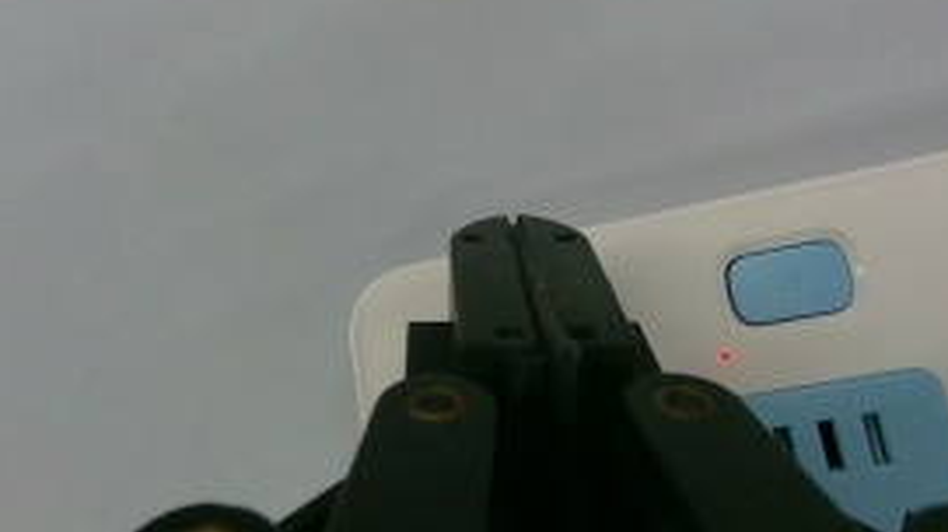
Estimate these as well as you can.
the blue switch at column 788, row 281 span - 19 millimetres
